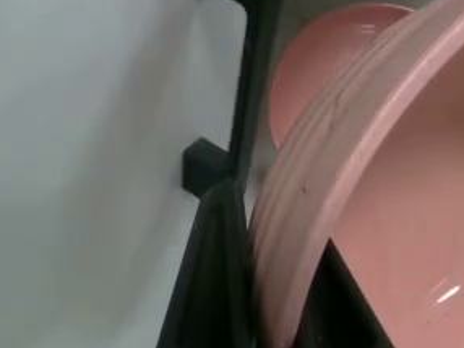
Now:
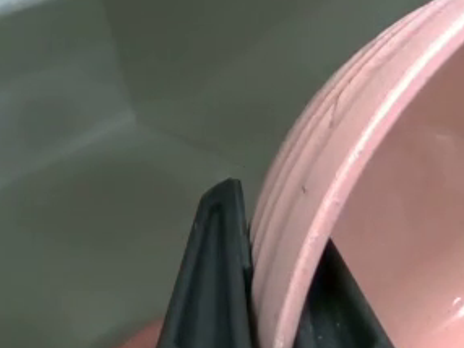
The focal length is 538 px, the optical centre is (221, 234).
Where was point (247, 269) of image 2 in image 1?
on the gripper
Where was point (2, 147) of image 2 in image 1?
out of view
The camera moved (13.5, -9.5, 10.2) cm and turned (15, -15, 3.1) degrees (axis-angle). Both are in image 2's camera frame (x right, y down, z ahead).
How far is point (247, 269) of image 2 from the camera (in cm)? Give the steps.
Match in image 1: it moves with the camera, so can't triangulate
Estimated depth ≈ 9.2 cm
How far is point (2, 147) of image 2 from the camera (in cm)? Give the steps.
Match in image 1: out of view, so can't triangulate
Estimated depth ≈ 57.6 cm
